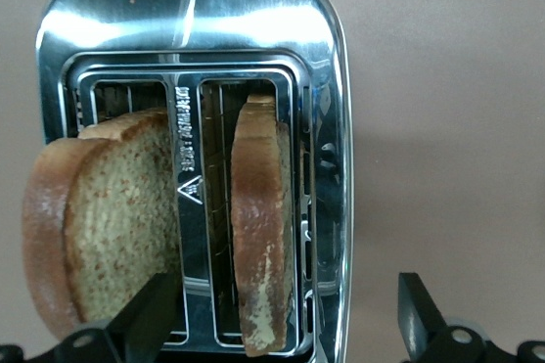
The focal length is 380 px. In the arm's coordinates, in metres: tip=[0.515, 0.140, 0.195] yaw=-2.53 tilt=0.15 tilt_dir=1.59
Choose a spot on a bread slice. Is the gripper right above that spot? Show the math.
Bread slice: pixel (100, 220)
Spot straight below the gripper: (287, 279)
Error right in the image ≈ -0.079 m
Error up in the image ≈ 0.028 m
Image right, in the arm's axes = (cos(yaw), sin(yaw)) = (cos(-2.53), sin(-2.53)) = (-0.819, -0.574)
Image up, in the arm's axes = (-sin(yaw), cos(yaw)) = (0.574, -0.819)
Move = error right · image right + error up · image up = -0.079 · (-0.819, -0.574) + 0.028 · (0.574, -0.819) = (0.081, 0.022) m
Goal = tip + move = (0.515, 0.140) + (0.081, 0.022) = (0.596, 0.162) m
Distance to move = √(0.081² + 0.022²) = 0.084 m
Lined up (within 0.02 m)? 0.084 ≥ 0.02, so no
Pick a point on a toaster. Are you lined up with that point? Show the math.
Toaster: pixel (176, 29)
Spot straight below the gripper: (287, 279)
Error right in the image ≈ -0.050 m
Error up in the image ≈ 0.107 m
Image right, in the arm's axes = (cos(yaw), sin(yaw)) = (cos(-2.53), sin(-2.53)) = (-0.819, -0.574)
Image up, in the arm's axes = (-sin(yaw), cos(yaw)) = (0.574, -0.819)
Move = error right · image right + error up · image up = -0.050 · (-0.819, -0.574) + 0.107 · (0.574, -0.819) = (0.102, -0.059) m
Goal = tip + move = (0.515, 0.140) + (0.102, -0.059) = (0.617, 0.081) m
Distance to move = √(0.102² + (-0.059)²) = 0.118 m
Lined up (within 0.02 m)? 0.118 ≥ 0.02, so no
